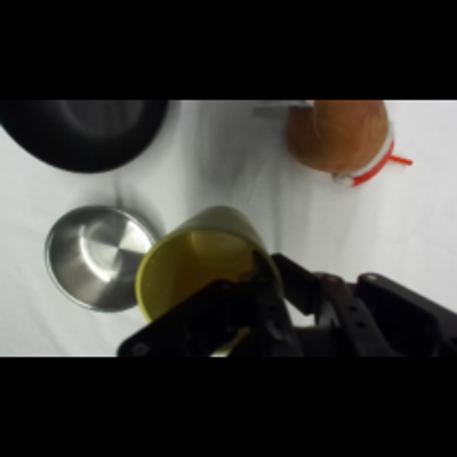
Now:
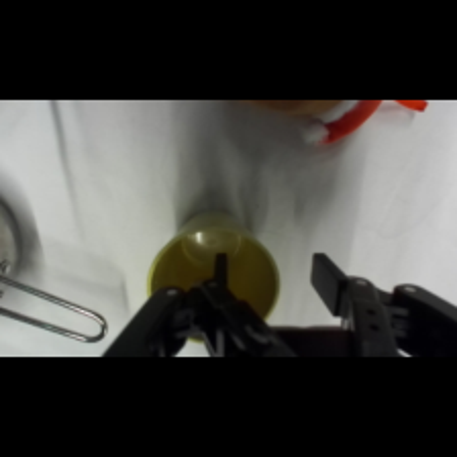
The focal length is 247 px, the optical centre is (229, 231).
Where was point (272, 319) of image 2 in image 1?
hidden
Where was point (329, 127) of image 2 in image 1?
[355, 179]
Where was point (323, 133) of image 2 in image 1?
[350, 182]
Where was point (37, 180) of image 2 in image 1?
[172, 211]
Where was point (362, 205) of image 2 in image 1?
[374, 221]
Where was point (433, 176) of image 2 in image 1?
[420, 202]
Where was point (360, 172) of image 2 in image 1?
[372, 201]
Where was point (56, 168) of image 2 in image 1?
[184, 204]
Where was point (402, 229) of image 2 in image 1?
[402, 237]
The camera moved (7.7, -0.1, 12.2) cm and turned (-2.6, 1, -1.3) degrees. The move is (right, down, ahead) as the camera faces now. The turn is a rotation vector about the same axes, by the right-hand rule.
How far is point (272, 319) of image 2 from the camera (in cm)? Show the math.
In image 1: hidden, so can't triangulate
Depth ≈ 25.0 cm
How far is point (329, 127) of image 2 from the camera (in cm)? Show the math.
In image 1: (355, 179)
Lens distortion: small
Without the rotation = (355, 179) rotated by (2.6, -1, 1.3) degrees = (352, 171)
Disparity in y = 171 − 127 = 44 px
Pixels from centre = 171 − 231 = -60 px
Depth = (focal length × move down − pixels from centre × move ahead) ÷ disparity = (247 × (-0.1) − (-60) × 12.2) ÷ 44 = (-24.7 − (-732)) ÷ 44 = 707.3 ÷ 44 = 16.1 cm
